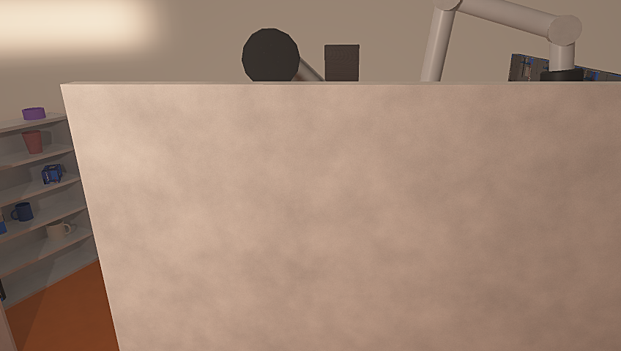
Pixel (244, 344) vs pixel (566, 306): is the first one farther from the camera? Answer in JSON.
Answer:
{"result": true}
Am I right that pixel (522, 12) is closer to the camera than pixel (391, 349), or not? Answer in JSON.
Answer:
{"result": false}
Find the depth of pixel (617, 230). Report lengths in millimeters. Answer in JSON.
Answer:
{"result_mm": 358}
Quick one: depth of pixel (572, 40), in millimeters? Answer in JSON.
Answer:
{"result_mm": 719}
What distance separates pixel (566, 306) from pixel (244, 344), in millimeters? Answer in JSON.
Answer:
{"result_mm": 329}
How far back from the lens is pixel (265, 37), in millimeters? Answer in JSON.
Answer:
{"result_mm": 539}
Distance, pixel (617, 230) to pixel (391, 349), in millimeters? Answer in JSON.
Answer:
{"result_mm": 238}
